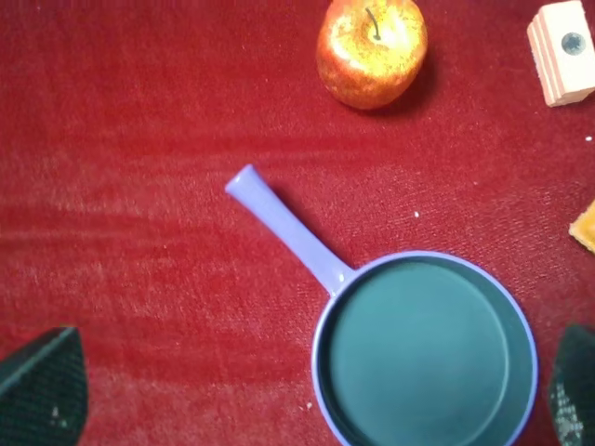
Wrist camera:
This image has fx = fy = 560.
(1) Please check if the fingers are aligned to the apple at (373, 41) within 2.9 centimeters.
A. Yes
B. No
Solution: B. No
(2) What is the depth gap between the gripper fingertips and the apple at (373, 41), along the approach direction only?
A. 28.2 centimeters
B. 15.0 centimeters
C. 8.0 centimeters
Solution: A. 28.2 centimeters
